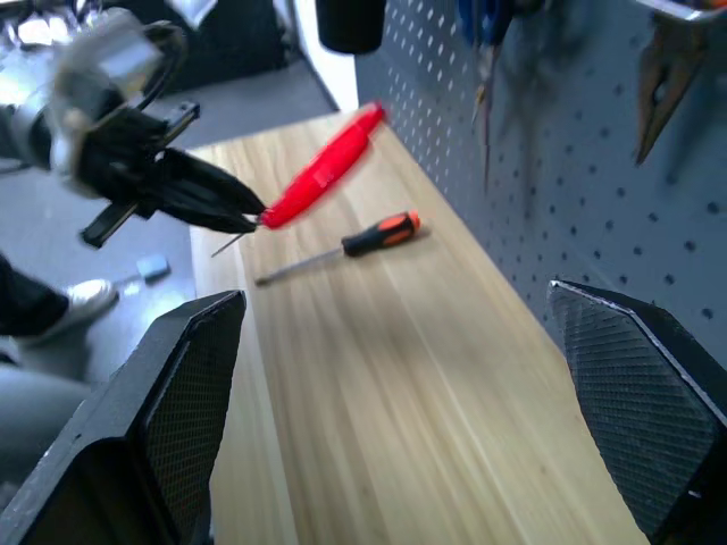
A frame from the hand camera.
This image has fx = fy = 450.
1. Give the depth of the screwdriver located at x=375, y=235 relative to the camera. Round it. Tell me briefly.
I'd estimate 0.46 meters.
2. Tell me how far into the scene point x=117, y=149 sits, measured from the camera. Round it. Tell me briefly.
Roughly 0.29 meters from the viewpoint.
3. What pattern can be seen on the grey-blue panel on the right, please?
Rows of small round holes
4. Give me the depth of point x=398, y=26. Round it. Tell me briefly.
Its depth is about 0.49 meters.
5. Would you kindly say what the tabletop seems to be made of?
The tabletop seems to be made of light-coloured wood.
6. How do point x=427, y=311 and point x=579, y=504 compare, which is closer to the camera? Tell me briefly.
point x=579, y=504
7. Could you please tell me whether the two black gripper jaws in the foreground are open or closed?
The two black jaws in the foreground are open, with a wide gap between them.
